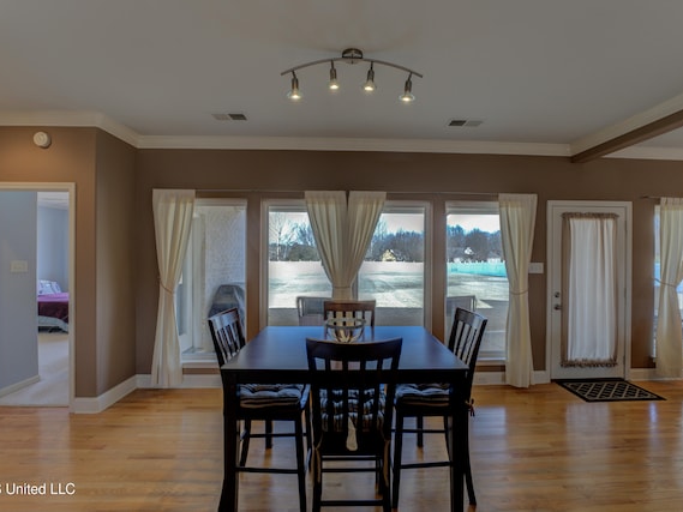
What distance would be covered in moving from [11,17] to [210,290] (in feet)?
9.20

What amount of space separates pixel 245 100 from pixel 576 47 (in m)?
2.34

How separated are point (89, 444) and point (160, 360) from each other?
3.78ft

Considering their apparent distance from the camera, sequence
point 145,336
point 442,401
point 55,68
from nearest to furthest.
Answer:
point 442,401 < point 55,68 < point 145,336

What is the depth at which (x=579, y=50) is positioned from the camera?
230 cm

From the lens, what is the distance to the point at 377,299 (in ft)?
14.1

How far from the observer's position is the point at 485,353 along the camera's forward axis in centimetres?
433

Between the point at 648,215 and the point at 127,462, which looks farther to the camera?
the point at 648,215

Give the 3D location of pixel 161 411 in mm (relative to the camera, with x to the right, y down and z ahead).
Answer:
(-1615, 1404, 3583)

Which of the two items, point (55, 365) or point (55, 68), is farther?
point (55, 365)

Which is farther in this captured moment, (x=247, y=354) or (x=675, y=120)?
(x=675, y=120)

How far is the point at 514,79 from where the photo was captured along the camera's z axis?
8.87 feet

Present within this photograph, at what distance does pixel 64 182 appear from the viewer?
11.6 feet

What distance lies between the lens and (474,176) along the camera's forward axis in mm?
4207

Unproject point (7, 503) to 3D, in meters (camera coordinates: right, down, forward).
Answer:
(-1.92, 1.43, 2.33)

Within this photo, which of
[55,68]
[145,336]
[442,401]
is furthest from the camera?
[145,336]

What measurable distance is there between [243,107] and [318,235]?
1.43 meters

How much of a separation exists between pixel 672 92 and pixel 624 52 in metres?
0.91

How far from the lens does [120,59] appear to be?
8.36 feet

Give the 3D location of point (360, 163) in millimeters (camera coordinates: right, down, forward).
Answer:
(212, -992, 4190)

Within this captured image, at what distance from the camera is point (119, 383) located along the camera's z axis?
3912mm

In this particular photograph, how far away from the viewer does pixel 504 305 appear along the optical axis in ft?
14.3

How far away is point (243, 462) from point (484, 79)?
10.1 feet
